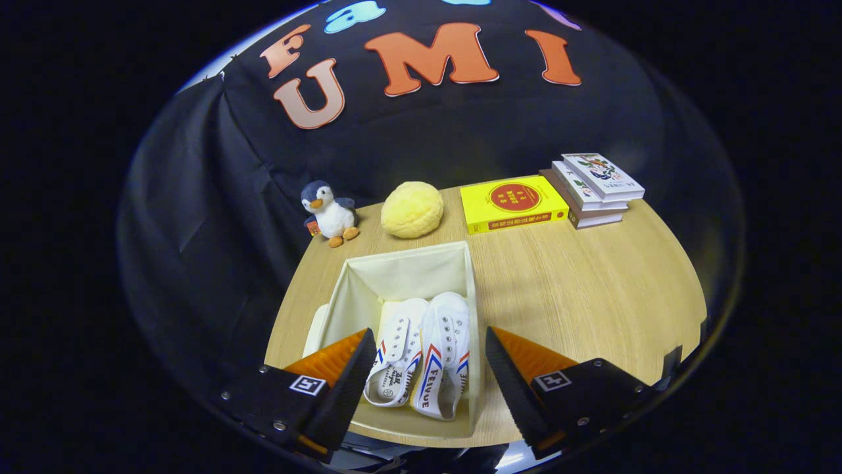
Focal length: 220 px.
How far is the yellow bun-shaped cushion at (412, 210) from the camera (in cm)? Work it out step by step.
True span ≈ 15.9 cm
Edges: (381, 210), (444, 210)
Span in the image = 444 − 381 = 63 px
Distance = focal length × true span / span in the image = 220 × 15.9 / 63 = 55.5 cm
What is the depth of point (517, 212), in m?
0.49
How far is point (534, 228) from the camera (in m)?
0.48
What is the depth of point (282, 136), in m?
0.66
